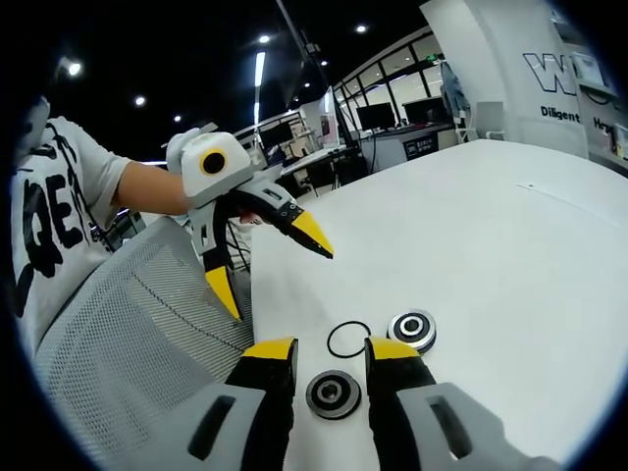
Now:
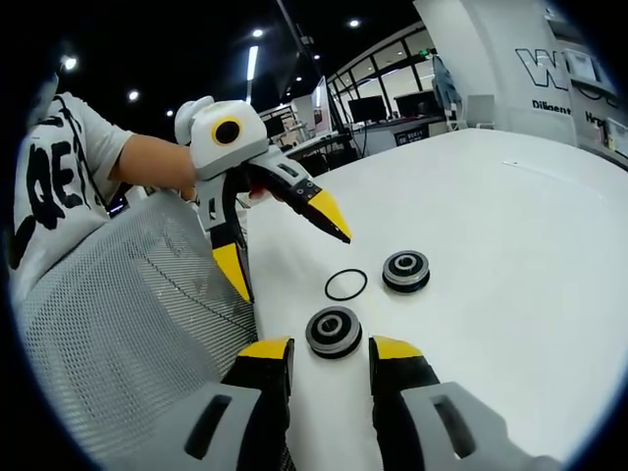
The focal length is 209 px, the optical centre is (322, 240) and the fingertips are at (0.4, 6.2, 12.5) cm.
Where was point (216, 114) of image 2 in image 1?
[203, 146]
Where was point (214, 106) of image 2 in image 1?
[201, 138]
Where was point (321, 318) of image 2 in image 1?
[320, 383]
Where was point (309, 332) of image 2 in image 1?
[309, 396]
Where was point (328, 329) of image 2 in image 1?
[328, 396]
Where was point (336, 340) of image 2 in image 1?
[337, 407]
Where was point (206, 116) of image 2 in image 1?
[194, 148]
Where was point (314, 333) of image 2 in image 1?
[315, 399]
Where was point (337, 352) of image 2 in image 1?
[339, 416]
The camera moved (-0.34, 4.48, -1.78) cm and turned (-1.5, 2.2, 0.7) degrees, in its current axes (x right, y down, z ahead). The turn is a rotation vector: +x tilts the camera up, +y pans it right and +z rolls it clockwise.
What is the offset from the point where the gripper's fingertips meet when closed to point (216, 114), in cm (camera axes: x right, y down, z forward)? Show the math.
Match in image 1: (203, 146)
Lens distortion: too large to triangulate
Estimated depth ~ 13.7 cm
Right of the camera ~ -9.1 cm
Down from the camera ~ -10.8 cm
From the fingertips = (right, down, depth) - fingertips = (-9.1, -10.8, 13.7) - (0.4, 6.2, 12.5) = (-9.5, -17.0, 1.2) cm
Would the fingertips close on that exact spot? no
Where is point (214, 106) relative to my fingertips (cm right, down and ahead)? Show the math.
Match in image 1: (201, 138)
Lens distortion: too large to triangulate
Estimated depth ~ 14.3 cm
Right of the camera ~ -10.0 cm
Down from the camera ~ -12.4 cm
From the fingertips = (right, down, depth) - fingertips = (-10.0, -12.4, 14.3) - (0.4, 6.2, 12.5) = (-10.4, -18.6, 1.8) cm
Would the fingertips close on that exact spot? no
